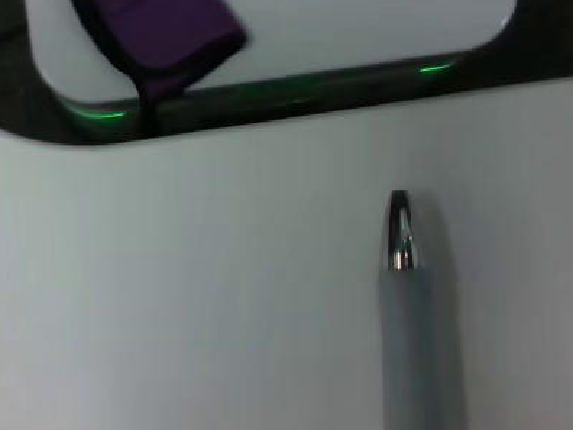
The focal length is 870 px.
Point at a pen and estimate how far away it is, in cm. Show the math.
Position in the image: (414, 420)
Edge pixels: (382, 355), (436, 351)
Apparent size = √((436 − 382)² + (355 − 351)²) = 54 px
Real size ≈ 1.1 cm
Distance = focal length × real size / apparent size = 870 × 1.1 / 54 = 17.7 cm
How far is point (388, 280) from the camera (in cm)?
18.5
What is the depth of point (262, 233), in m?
0.191
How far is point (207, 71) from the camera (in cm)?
68.8
